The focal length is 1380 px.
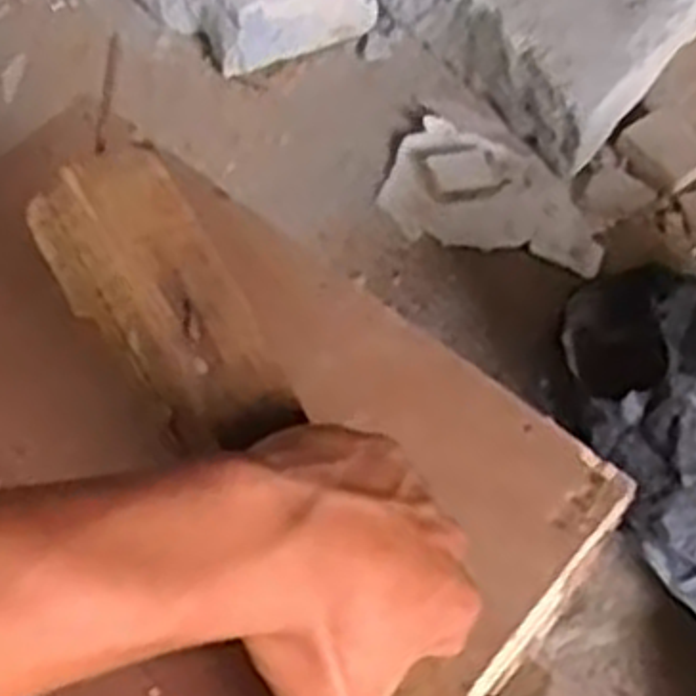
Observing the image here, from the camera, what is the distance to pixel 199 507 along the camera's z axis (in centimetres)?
39.6

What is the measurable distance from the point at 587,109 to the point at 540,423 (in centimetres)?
35.3

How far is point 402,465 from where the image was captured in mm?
475

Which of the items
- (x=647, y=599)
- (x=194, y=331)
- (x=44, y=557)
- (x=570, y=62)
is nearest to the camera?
(x=44, y=557)

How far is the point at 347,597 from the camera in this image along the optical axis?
431 millimetres

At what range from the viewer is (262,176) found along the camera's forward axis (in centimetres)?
91.4

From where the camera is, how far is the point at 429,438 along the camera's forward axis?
589 millimetres

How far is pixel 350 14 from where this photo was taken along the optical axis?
937mm

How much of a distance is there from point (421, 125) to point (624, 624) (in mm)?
354

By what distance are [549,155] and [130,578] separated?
59.8 cm

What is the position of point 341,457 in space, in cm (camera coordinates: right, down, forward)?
(-0.2, 3.6, 45.6)

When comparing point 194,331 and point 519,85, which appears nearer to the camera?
point 194,331

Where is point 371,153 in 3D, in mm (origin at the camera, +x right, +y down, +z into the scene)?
(16, -128, 919)

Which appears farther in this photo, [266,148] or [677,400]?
[266,148]

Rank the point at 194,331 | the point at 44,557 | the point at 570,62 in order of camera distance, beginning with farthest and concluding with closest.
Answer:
the point at 570,62 → the point at 194,331 → the point at 44,557

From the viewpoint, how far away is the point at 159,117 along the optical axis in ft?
3.094

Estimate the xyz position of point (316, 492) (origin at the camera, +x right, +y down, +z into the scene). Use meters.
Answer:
(-0.010, 0.044, 0.423)

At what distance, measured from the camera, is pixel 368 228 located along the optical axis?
0.892 metres

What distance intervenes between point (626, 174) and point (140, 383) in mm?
513

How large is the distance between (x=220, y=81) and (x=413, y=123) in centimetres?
13.6

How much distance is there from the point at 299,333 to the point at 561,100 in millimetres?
360

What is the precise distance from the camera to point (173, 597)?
15.05 inches

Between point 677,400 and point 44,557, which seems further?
point 677,400
